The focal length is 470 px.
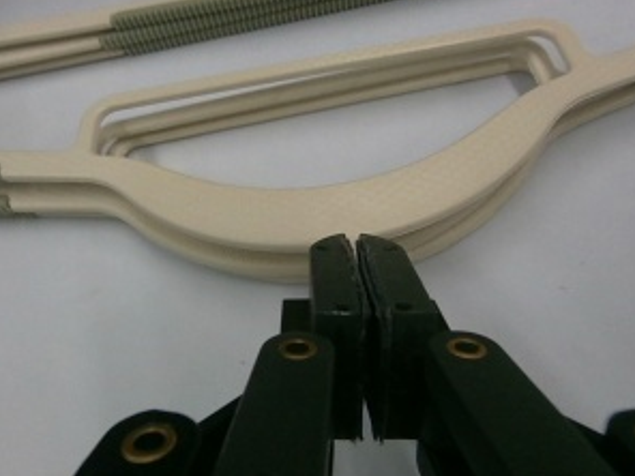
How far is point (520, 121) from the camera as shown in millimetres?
117

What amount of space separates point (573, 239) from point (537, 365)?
3.8 centimetres

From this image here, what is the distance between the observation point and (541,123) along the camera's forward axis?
11.7cm

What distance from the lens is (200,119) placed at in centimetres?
16.1

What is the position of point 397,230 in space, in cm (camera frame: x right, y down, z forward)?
(1.7, -0.2, 10.1)

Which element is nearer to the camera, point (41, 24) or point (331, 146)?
point (331, 146)

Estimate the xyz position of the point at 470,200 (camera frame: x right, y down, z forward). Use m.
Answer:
(0.034, -0.008, 0.105)

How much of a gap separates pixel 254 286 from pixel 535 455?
0.088m

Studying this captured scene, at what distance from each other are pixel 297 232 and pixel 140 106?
3.88 inches

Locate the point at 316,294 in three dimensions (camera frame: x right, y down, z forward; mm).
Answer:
(0, 10, 78)

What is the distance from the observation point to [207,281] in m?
0.135

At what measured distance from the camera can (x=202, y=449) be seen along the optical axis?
0.183ft

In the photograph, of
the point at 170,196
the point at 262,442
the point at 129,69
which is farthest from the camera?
the point at 129,69

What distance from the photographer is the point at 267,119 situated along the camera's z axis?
162 mm

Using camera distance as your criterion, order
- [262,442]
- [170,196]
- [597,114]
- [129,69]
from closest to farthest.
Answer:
[262,442] < [170,196] < [597,114] < [129,69]

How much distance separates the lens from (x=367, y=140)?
15.3 cm

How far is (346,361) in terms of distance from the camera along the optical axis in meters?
0.073

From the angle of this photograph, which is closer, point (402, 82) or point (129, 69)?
point (402, 82)

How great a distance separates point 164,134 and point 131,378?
84 millimetres

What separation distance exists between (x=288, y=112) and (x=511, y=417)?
5.09 inches

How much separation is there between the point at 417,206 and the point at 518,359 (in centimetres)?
4.7

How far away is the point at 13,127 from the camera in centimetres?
17.8
